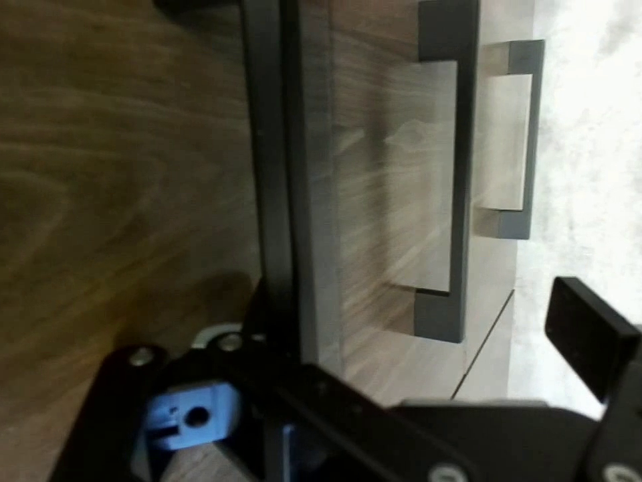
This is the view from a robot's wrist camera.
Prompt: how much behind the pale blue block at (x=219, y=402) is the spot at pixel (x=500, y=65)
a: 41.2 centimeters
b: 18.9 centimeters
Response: a

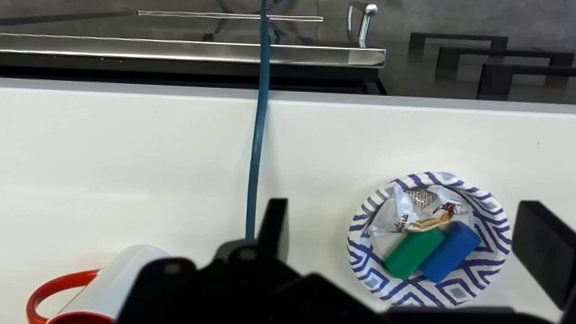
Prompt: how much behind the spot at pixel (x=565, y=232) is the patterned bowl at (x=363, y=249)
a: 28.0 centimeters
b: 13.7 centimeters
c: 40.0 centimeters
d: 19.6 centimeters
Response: a

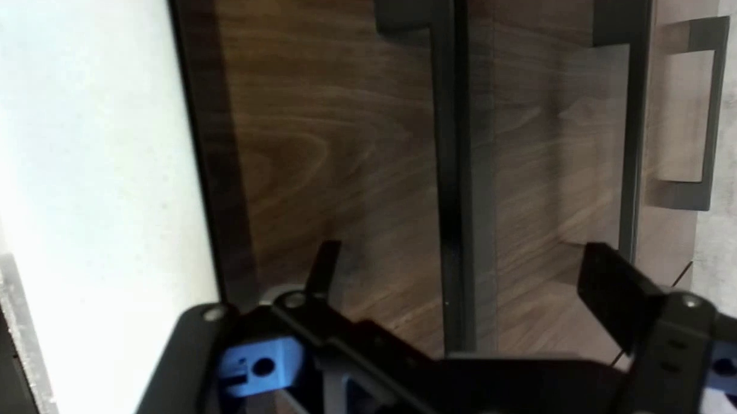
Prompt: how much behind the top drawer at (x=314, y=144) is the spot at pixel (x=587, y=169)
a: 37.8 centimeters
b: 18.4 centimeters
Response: b

